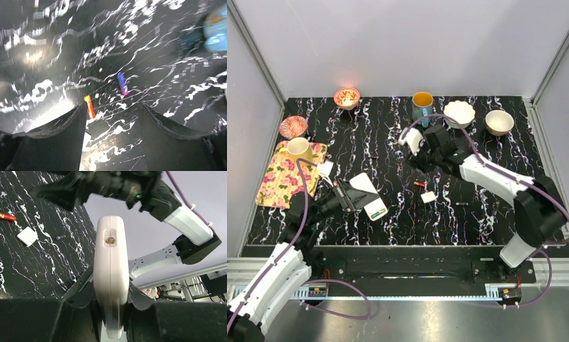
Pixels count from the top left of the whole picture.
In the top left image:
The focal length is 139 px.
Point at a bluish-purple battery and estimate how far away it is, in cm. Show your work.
Position in the image: (122, 84)
Edges: (119, 72), (126, 95)
Size in the image = sqrt((126 - 119)**2 + (95 - 72)**2) = 24 px
True size ~ 4.4 cm
Depth = focal length * true size / size in the image = 139 * 4.4 / 24 = 25.5 cm
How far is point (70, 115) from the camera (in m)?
0.10
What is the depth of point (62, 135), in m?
0.07
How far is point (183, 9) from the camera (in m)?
0.29
